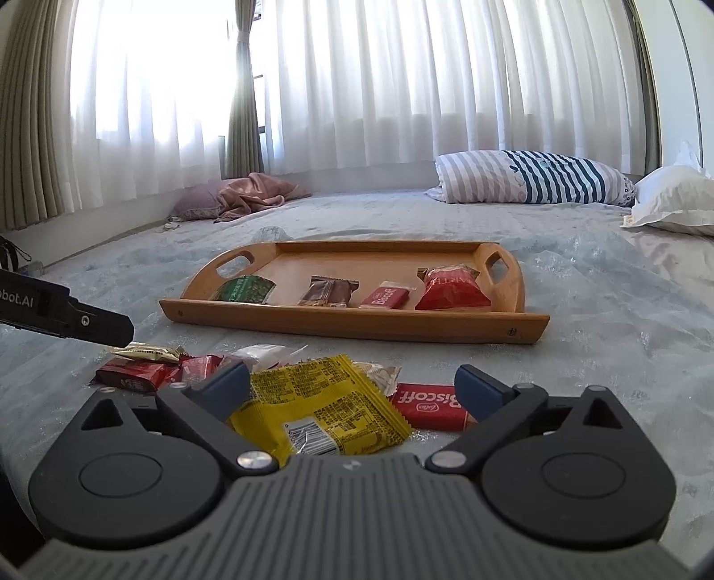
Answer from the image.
camera-nearest of pixel x=461, y=257 and pixel x=508, y=115 - Pixel x=461, y=257
farther one between pixel x=595, y=444 and pixel x=266, y=200 - Pixel x=266, y=200
pixel x=459, y=17 z distance from camera - 1214 mm
pixel x=517, y=180 camera distance - 1066 mm
